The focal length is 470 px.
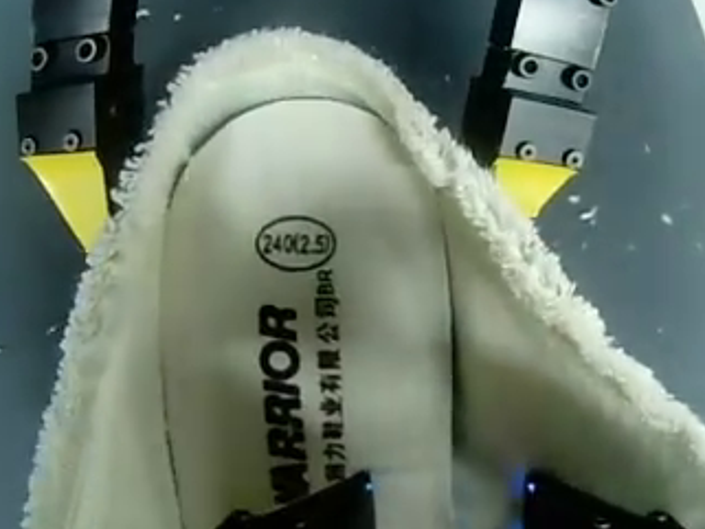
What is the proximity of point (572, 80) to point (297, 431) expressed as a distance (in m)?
0.100

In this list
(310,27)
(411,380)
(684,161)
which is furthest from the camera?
(684,161)

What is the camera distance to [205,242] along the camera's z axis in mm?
106

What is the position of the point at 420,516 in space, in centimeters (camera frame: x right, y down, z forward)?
(1.5, 6.1, 10.0)

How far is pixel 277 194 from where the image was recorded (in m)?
0.107

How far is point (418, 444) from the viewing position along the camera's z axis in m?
0.103

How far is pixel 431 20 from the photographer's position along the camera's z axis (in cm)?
14.2

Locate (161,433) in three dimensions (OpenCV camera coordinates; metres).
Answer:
(-0.045, 0.037, 0.095)

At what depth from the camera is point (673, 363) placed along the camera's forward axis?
145 mm

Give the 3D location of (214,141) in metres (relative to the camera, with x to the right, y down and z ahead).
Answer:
(-0.034, -0.030, 0.107)

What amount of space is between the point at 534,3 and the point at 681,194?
128 millimetres

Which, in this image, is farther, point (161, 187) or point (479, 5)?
point (479, 5)

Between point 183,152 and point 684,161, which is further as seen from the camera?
point 684,161

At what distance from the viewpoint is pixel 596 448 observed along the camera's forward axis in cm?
7.6

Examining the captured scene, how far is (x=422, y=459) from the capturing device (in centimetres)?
10.2

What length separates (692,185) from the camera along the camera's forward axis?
158 millimetres

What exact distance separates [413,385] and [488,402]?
0.018m

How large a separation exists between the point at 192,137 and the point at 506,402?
9.6 cm

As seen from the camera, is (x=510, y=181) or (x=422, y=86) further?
(x=422, y=86)

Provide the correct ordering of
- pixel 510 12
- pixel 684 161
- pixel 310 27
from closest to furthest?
1. pixel 510 12
2. pixel 310 27
3. pixel 684 161

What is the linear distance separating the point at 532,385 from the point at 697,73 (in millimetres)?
199

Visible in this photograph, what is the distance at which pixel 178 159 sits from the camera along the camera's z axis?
0.105m

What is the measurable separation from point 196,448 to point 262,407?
0.019m
